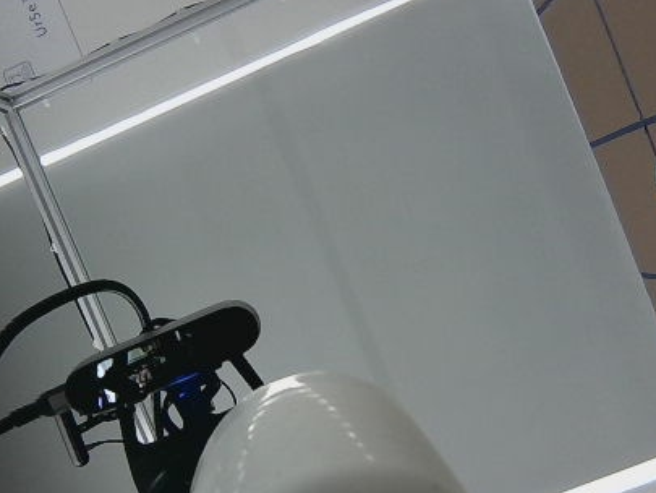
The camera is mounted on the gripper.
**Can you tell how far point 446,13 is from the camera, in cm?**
About 240.8 cm

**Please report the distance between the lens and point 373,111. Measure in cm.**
About 242.8 cm

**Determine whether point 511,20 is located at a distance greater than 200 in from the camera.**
No

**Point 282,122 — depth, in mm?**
About 2440 mm

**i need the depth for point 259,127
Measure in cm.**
About 244.4 cm

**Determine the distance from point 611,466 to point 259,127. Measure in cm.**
About 156.3 cm

